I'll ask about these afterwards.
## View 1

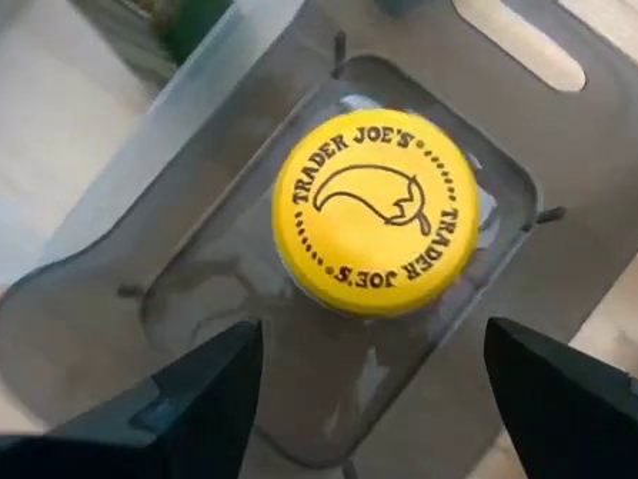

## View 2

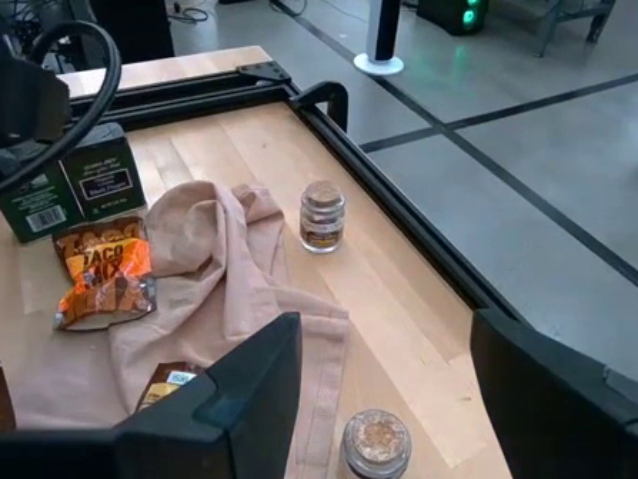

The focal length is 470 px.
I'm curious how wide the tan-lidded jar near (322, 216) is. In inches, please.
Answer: around 1.6 in
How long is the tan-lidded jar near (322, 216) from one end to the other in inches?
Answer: around 2.6 in
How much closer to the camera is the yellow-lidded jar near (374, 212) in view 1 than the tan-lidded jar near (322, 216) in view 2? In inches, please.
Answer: 12.1 in
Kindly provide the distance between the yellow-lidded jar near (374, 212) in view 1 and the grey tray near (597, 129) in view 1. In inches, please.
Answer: around 7.1 in
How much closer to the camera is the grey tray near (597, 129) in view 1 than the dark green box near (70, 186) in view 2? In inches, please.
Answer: 7.4 in
